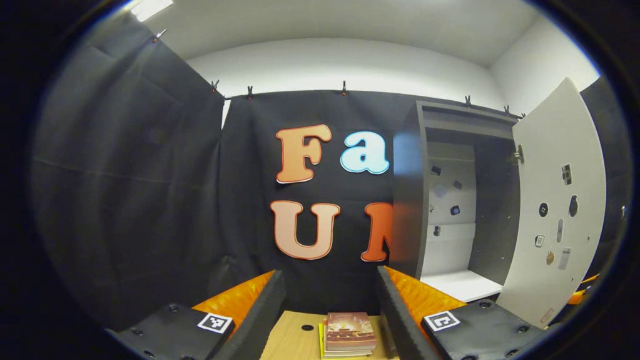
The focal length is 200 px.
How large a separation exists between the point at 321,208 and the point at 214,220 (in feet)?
1.80

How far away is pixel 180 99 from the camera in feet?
2.08

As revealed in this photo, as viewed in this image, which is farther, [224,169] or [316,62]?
[316,62]

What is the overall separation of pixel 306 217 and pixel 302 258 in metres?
0.23

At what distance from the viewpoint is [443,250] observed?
624mm

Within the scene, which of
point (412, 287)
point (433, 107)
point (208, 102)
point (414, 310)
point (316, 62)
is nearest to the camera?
point (414, 310)

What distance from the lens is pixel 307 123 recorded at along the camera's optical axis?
40.23 inches

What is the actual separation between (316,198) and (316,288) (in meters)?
0.52

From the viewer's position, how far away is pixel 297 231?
2.994 ft

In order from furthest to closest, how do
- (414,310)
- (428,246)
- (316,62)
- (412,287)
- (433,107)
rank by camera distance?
(316,62) → (428,246) → (433,107) → (412,287) → (414,310)

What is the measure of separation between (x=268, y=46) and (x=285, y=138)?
5.745 feet

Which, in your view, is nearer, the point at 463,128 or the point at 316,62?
the point at 463,128

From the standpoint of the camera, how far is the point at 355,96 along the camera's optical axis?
1.02 m

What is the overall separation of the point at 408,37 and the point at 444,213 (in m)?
2.21

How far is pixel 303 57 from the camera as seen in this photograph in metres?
1.65

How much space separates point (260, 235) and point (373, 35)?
242.6cm

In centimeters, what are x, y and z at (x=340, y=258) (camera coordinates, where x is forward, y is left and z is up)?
(86.0, -9.0, -41.2)

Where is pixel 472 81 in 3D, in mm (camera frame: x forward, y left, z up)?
(1408, -1607, 1210)

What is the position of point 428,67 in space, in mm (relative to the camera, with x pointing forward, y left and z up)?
(1489, -1076, 1295)

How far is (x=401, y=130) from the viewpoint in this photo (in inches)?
25.12

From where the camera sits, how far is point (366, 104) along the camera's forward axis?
1.00m

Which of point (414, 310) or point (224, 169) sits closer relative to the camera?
point (414, 310)

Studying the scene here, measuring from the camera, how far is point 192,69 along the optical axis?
651mm
